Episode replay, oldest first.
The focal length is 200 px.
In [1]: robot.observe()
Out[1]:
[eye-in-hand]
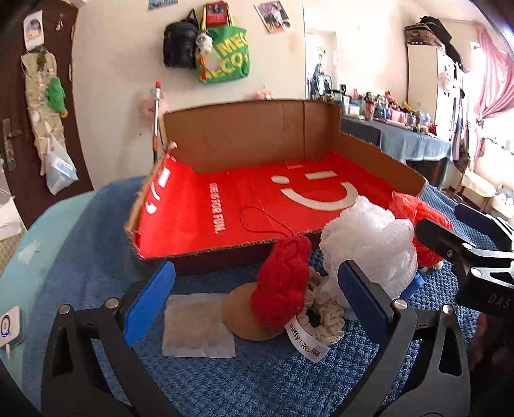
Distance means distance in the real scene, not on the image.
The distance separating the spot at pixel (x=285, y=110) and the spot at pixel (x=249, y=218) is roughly 0.246 m.
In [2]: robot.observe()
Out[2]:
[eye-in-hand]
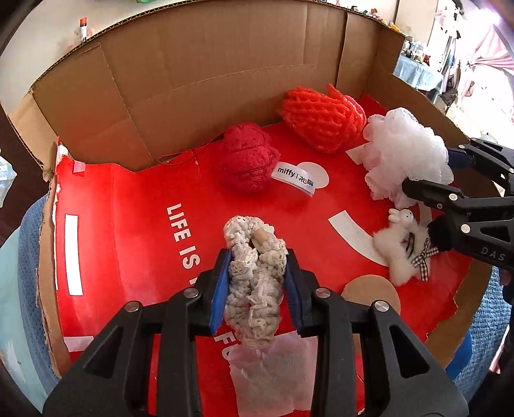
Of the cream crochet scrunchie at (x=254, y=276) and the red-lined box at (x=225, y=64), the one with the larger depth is the red-lined box.
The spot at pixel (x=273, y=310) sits 0.086 m from the camera.
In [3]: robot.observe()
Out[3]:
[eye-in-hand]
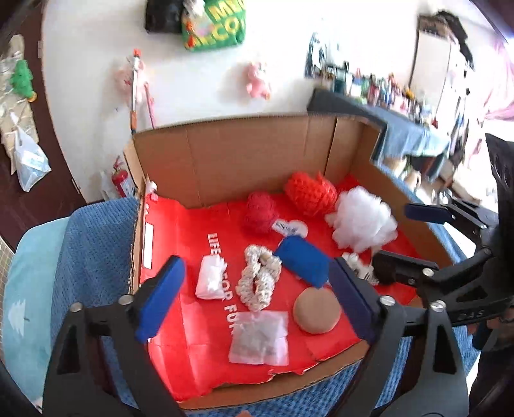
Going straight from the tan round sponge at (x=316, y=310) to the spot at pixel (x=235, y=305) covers 0.089 m.
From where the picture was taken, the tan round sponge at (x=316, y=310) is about 0.182 m away.
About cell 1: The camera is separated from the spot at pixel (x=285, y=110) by 0.363 m.
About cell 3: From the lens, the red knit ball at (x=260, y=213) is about 0.258 m away.
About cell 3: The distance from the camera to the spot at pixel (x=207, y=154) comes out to 0.243 m.
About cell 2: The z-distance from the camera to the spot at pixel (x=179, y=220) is 0.145 m.
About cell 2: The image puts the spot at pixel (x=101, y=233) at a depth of 0.109 m.
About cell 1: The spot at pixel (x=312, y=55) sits 1.131 m from the camera.
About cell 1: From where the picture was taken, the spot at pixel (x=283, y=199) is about 0.289 m away.
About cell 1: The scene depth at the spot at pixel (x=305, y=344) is 0.092 m.
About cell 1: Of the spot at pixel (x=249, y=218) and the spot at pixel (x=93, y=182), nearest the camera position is the spot at pixel (x=249, y=218).
